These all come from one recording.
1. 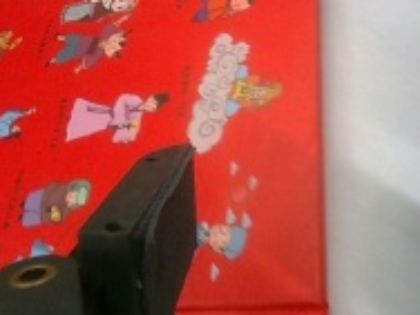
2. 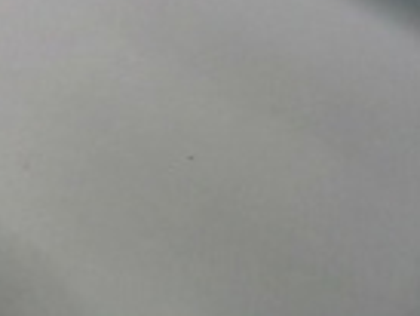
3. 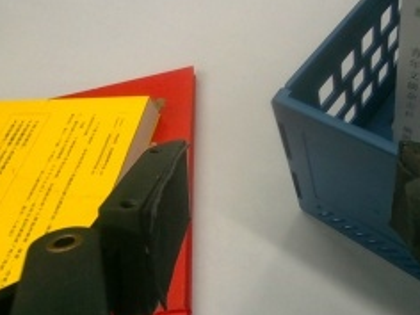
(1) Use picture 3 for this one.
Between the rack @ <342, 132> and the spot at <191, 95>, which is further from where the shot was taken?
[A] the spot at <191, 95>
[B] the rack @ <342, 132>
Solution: A
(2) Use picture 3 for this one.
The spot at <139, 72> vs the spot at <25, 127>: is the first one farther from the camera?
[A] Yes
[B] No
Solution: A
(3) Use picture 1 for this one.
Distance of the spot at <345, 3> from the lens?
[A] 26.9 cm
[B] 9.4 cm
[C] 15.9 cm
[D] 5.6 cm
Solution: C
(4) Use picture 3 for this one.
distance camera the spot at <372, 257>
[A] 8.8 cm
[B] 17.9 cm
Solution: B
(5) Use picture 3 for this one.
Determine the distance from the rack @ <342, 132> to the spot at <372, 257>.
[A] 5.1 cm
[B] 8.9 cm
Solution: B
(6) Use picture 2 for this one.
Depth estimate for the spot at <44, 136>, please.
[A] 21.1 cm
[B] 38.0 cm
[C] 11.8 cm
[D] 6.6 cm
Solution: C
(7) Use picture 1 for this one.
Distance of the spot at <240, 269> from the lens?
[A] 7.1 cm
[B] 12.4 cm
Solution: B
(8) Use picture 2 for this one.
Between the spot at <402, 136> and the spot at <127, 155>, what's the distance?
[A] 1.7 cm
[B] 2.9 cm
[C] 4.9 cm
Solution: C
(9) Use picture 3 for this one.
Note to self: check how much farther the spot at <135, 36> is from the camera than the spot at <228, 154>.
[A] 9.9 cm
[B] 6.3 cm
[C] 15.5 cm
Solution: A
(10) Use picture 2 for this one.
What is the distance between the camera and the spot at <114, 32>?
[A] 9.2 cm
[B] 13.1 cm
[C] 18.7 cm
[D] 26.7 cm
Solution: B
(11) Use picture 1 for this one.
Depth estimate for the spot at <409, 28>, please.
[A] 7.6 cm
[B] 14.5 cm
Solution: B
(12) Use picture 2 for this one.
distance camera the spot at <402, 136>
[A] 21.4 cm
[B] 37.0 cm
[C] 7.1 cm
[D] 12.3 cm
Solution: D
